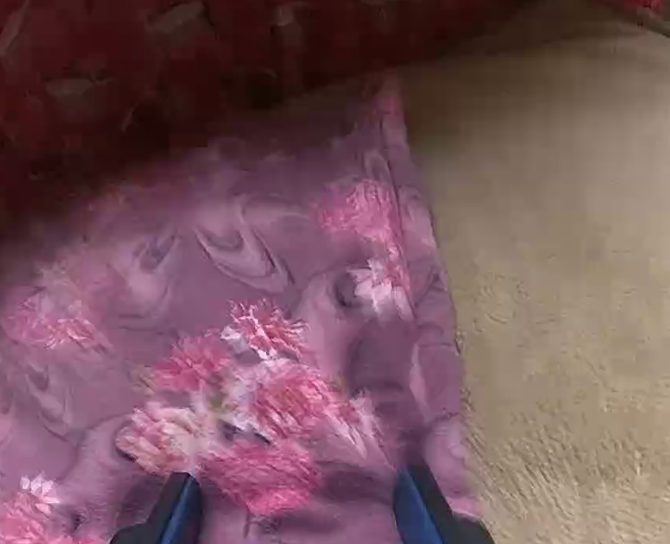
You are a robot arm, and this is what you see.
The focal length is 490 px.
**Depth estimate for point 187,358, please. Reply in plain English.**
Roughly 14.2 centimetres from the viewpoint.

**Point 343,236 vs point 233,86: is the first one nearer the camera?**
yes

**Please estimate how far point 236,478 lies from point 83,57. Reply in plain English.**
Straight line: 29.6 centimetres.

**Compared with point 236,478, is point 83,57 farther from the camera?**
yes

**What's the depth of point 180,369 in this frame? Reply in plain English.**
Point 180,369 sits about 14.0 centimetres away.

**Could you estimate how far point 649,370 is from the camera? Reply in plain English.**
Maybe 10.3 centimetres.

